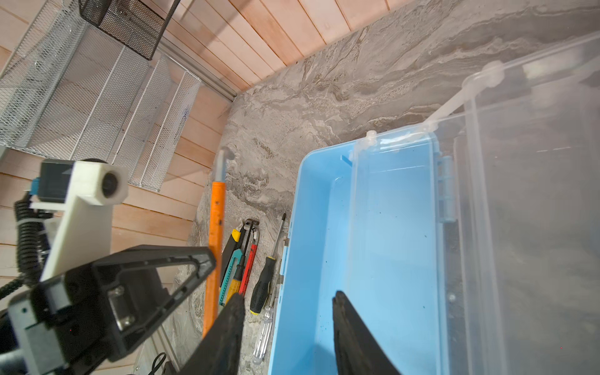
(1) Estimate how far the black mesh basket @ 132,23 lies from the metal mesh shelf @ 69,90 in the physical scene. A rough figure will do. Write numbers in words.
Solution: Nine inches.
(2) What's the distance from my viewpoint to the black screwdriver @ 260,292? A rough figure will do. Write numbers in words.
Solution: Thirteen inches.
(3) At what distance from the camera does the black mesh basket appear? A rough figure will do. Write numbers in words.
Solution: Nineteen inches.
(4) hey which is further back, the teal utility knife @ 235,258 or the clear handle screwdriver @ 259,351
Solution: The teal utility knife.
